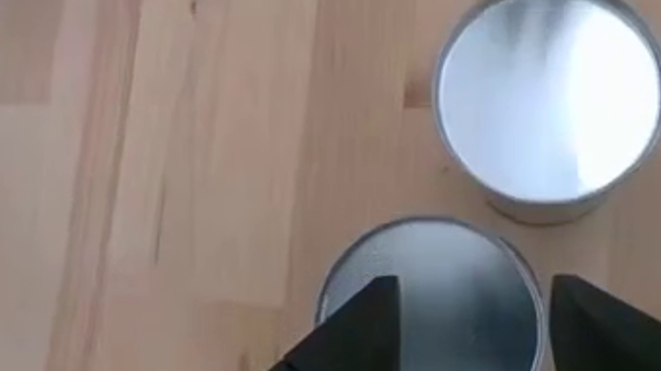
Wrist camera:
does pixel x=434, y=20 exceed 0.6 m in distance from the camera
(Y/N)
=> N
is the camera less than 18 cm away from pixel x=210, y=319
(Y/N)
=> N
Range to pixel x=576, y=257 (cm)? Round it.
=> 26
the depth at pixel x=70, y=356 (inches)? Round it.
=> 13
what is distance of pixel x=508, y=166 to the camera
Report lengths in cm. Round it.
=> 18
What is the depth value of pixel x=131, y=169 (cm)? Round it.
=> 33
